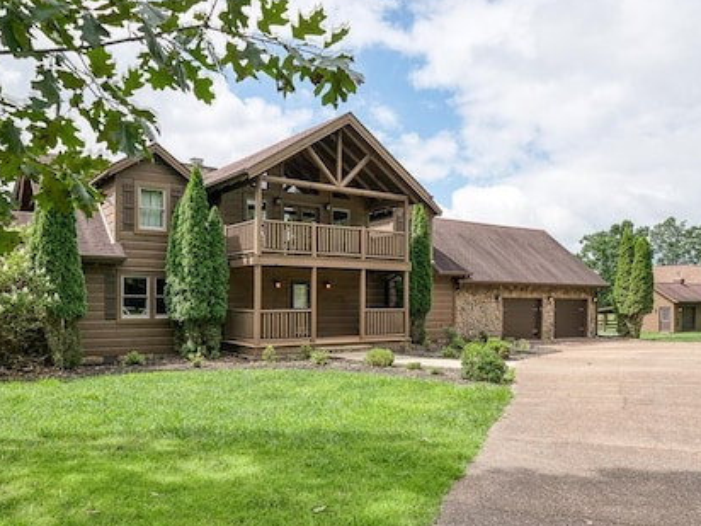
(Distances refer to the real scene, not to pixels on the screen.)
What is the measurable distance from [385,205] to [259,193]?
6.37 meters

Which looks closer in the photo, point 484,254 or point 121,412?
point 121,412

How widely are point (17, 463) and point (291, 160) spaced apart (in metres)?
15.1

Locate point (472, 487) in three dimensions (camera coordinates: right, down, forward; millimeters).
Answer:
(1098, 2034, 4957)

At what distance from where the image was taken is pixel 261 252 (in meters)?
15.9

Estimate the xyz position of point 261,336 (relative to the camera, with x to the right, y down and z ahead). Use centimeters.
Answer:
(-257, 212, 1590)

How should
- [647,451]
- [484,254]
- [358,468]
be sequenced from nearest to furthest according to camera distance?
[358,468]
[647,451]
[484,254]

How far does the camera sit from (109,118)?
103 inches

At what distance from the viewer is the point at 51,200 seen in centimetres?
290

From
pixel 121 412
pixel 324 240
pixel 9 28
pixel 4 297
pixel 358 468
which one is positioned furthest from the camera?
pixel 324 240

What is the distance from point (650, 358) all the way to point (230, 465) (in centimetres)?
1550

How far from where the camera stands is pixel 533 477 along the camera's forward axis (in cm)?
531

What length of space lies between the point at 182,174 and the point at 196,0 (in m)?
15.5

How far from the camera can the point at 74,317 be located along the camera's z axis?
13752 mm

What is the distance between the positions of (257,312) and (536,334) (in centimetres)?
1571

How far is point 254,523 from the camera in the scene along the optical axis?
13.0 feet

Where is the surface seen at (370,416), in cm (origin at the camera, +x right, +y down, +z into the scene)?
(27, 215, 770)

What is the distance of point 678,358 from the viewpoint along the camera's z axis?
16979 mm

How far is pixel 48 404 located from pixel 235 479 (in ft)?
16.1

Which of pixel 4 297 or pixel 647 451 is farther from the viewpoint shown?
pixel 4 297

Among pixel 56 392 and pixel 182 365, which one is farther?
pixel 182 365

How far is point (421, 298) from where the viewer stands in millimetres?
20267

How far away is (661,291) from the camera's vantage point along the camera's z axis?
4199 cm
